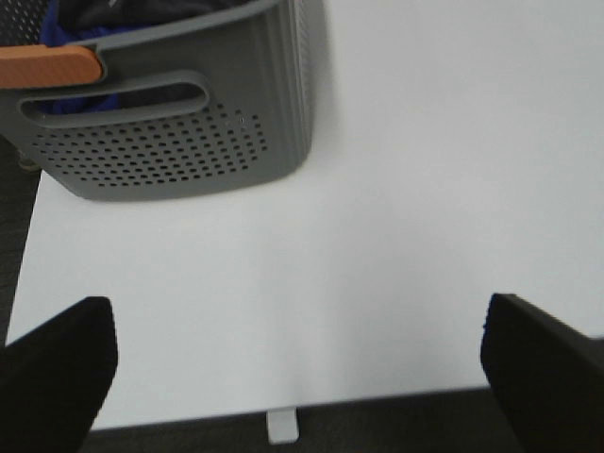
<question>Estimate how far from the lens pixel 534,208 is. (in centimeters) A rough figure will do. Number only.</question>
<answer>38</answer>
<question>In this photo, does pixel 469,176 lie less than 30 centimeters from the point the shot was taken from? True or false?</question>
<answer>False</answer>
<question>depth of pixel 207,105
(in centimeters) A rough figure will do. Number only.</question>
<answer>31</answer>
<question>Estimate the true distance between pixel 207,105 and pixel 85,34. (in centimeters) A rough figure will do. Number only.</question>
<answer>18</answer>
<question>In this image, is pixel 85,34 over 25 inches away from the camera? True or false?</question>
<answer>False</answer>
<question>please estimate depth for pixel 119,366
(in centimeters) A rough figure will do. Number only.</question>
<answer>36</answer>
